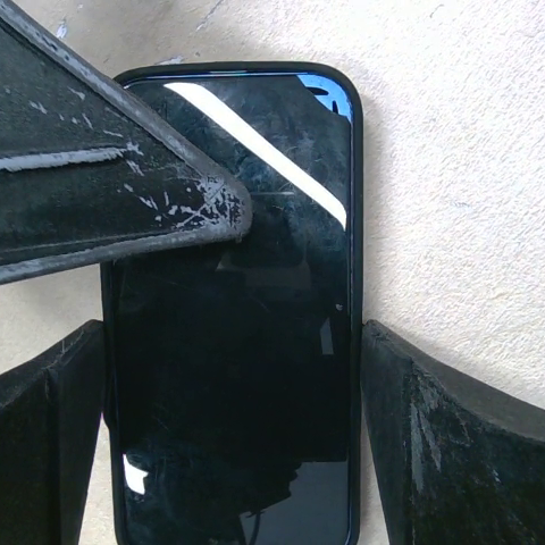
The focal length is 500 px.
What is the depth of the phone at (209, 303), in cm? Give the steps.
True span ≈ 7.4 cm
Endpoints: (103, 303), (360, 303)
Span in pixels = 360 − 103 = 257 px
Distance from the camera = focal length × true span ÷ span in pixels = 500 × 7.4 ÷ 257 = 14.4 cm
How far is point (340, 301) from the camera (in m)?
0.139
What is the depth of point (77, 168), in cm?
11.0
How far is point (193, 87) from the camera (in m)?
0.136
